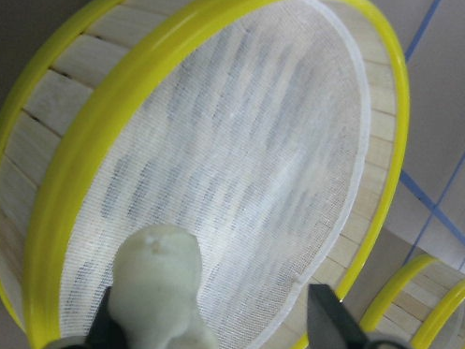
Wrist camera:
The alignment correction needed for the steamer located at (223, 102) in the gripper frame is 6 millimetres right and 75 millimetres up.
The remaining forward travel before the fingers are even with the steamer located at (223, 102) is 49 millimetres.
